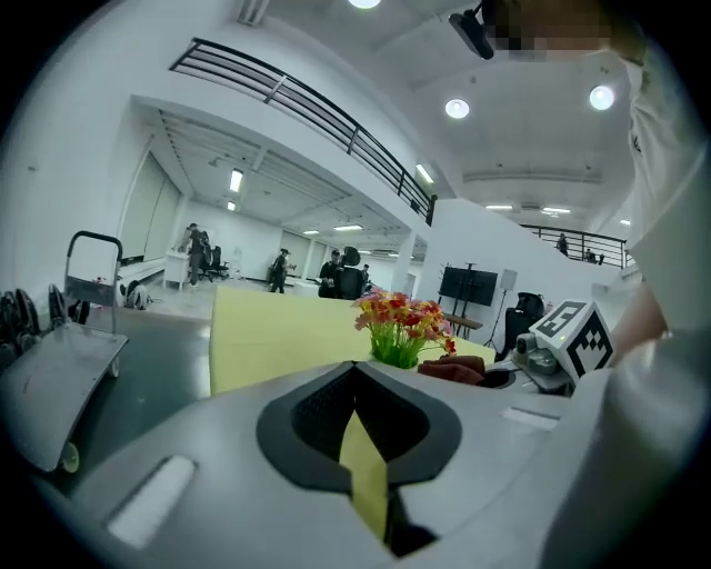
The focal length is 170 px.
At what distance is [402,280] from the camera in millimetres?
4058

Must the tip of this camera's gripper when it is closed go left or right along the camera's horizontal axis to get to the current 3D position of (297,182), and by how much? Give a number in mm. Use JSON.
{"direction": "left", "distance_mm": 1215}

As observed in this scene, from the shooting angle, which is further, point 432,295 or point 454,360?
point 432,295

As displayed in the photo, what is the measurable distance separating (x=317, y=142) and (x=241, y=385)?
276.1 cm

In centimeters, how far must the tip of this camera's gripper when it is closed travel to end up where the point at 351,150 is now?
334.3

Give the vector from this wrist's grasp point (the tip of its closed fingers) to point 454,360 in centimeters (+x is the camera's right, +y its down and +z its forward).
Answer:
(11.4, 4.2, 6.6)

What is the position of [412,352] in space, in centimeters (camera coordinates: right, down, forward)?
(8.9, 10.9, 23.9)

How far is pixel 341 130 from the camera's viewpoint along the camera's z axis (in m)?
2.27

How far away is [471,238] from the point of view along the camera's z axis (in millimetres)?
3630

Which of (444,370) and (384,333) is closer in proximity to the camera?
(444,370)

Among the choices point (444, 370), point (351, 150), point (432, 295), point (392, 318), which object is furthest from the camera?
point (432, 295)

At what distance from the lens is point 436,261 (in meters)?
4.21

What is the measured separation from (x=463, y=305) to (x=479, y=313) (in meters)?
0.40

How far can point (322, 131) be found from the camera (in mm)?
2142

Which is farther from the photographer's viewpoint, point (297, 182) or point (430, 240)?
point (430, 240)

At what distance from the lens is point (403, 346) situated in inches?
9.56

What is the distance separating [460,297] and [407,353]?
12.743 ft

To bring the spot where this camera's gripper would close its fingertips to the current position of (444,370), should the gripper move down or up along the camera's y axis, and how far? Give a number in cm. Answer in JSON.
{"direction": "down", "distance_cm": 4.5}

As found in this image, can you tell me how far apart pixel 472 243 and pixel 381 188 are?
2.63 meters

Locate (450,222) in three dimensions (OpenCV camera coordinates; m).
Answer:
(2.617, -1.622, 4.100)

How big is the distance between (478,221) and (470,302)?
209.5 centimetres

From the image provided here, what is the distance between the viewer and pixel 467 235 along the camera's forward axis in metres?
3.73

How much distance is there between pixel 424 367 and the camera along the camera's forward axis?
0.17 metres

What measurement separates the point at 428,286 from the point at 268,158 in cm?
451.4

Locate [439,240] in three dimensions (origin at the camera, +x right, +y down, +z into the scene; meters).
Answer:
(2.314, -1.136, 4.250)

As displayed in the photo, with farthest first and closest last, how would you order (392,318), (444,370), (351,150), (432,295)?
(432,295)
(351,150)
(392,318)
(444,370)

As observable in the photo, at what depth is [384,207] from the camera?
10.120 ft
